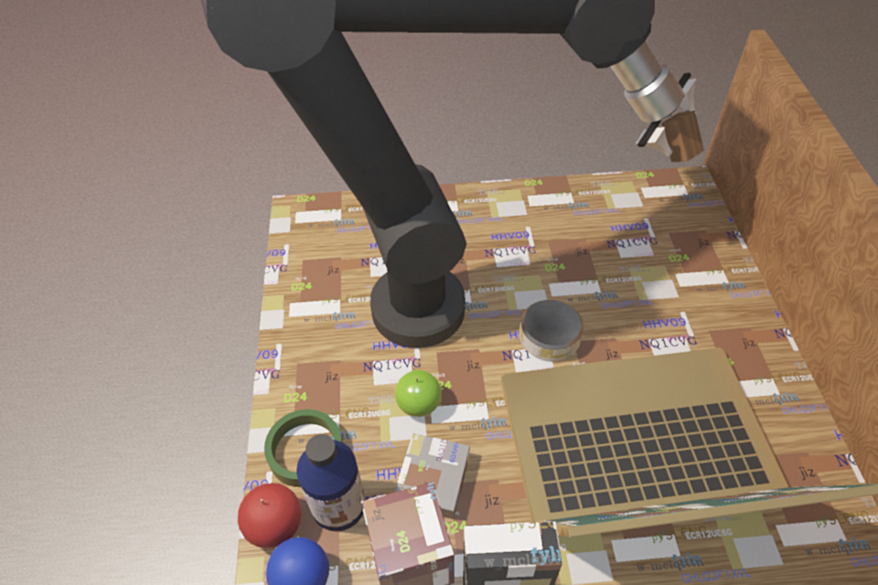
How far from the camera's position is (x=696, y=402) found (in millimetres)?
882

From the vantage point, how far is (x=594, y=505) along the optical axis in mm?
798

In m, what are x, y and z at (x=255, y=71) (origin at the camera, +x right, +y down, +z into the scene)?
(-0.676, -0.814, 2.548)

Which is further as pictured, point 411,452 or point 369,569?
point 411,452

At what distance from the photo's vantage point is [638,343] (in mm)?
956

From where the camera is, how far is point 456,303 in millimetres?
962

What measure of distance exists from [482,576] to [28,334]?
1.630 metres

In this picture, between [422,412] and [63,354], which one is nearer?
[422,412]

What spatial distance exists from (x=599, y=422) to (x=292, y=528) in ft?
1.278

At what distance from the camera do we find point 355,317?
993mm

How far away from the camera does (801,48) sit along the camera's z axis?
2582 mm

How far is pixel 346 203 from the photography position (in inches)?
45.04

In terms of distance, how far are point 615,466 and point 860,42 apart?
8.275ft

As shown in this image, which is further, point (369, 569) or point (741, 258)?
point (741, 258)

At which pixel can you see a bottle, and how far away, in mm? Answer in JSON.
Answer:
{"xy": [331, 483], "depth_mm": 715}

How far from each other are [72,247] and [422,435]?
5.192 feet

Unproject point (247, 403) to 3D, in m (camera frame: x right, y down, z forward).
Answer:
(-0.460, 0.267, 1.660)

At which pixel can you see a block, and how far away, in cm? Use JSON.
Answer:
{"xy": [683, 136], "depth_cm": 88.7}

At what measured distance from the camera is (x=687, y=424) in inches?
33.92
